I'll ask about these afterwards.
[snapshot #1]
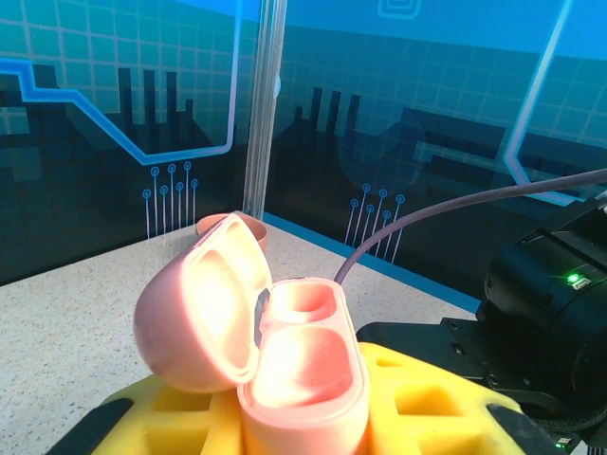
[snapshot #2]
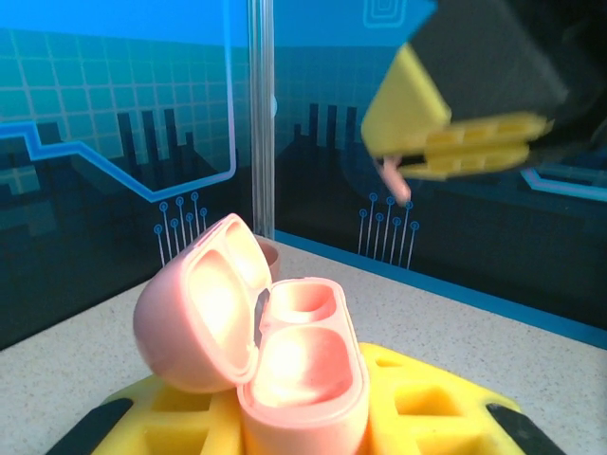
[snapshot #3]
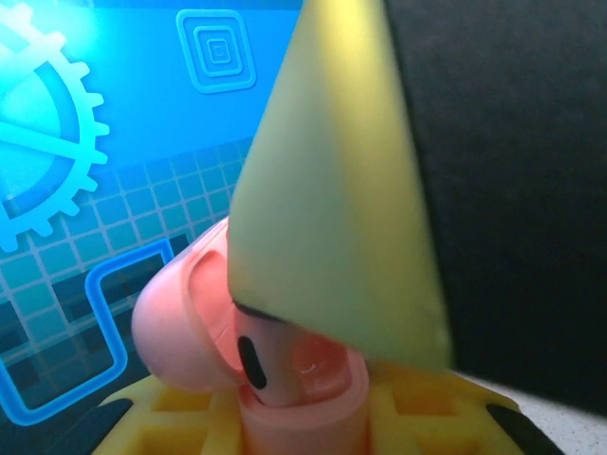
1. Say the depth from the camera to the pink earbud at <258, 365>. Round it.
6 cm
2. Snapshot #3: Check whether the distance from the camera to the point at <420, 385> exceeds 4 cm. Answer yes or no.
Yes
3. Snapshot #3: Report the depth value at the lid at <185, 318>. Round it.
5 cm
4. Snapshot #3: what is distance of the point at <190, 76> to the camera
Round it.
53 cm
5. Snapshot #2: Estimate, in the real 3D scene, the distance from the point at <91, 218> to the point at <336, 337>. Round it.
60 cm
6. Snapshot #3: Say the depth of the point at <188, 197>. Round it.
54 cm
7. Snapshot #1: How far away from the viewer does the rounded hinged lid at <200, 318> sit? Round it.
5 cm
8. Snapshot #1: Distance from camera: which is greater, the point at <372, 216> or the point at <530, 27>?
The point at <372, 216>
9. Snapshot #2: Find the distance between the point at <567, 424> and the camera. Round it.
42 cm
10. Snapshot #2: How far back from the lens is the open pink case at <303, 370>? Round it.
7 cm
